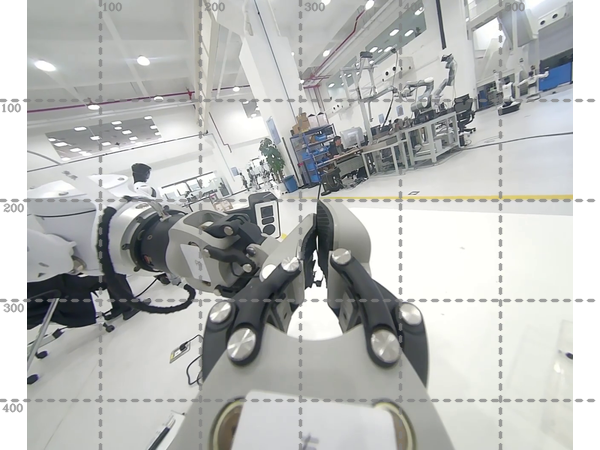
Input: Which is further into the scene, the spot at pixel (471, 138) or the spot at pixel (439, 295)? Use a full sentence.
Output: Of the spot at pixel (471, 138) and the spot at pixel (439, 295), the more distant from the viewpoint is the spot at pixel (471, 138).
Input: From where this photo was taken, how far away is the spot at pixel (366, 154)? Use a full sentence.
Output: The spot at pixel (366, 154) has a depth from the camera of 14.5 feet.
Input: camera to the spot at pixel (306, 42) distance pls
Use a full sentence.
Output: From the look of it, the spot at pixel (306, 42) is 19.4 feet from the camera.
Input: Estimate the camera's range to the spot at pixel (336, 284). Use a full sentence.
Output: The distance between the lens and the spot at pixel (336, 284) is 0.3 feet.
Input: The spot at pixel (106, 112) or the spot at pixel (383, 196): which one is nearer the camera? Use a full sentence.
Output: Comparing how far the spot at pixel (106, 112) and the spot at pixel (383, 196) are from the camera, the nearer is the spot at pixel (383, 196).
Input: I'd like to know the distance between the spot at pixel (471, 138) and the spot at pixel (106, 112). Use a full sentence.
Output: As the crow flies, the spot at pixel (471, 138) to the spot at pixel (106, 112) is 32.7 feet.
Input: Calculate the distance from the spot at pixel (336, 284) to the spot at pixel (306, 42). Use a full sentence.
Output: The spot at pixel (336, 284) and the spot at pixel (306, 42) are 25.8 feet apart.
